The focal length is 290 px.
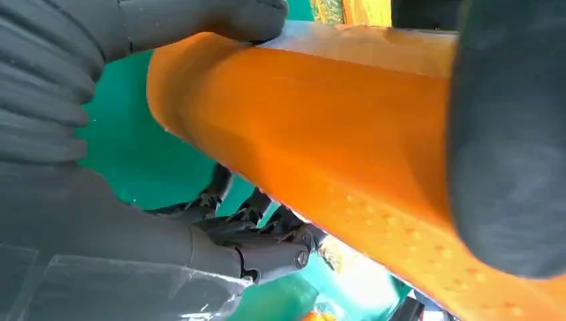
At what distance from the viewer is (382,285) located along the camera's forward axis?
1.884ft

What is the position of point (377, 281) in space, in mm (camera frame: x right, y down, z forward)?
(182, 230, 554)

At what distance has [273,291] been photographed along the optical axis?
0.374m

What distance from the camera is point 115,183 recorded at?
0.697 feet

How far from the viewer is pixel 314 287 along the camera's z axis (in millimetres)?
428

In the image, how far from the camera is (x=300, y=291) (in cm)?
41.0

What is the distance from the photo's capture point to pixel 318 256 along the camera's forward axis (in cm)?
40.3

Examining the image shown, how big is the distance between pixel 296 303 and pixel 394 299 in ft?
1.092

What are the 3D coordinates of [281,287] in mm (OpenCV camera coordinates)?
(-2, 164, 380)

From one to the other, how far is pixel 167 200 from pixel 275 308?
0.783ft

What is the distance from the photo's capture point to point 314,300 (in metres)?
0.443

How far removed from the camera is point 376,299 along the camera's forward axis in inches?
22.81

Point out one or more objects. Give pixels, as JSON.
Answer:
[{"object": "orange bottle", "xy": [321, 128]}]
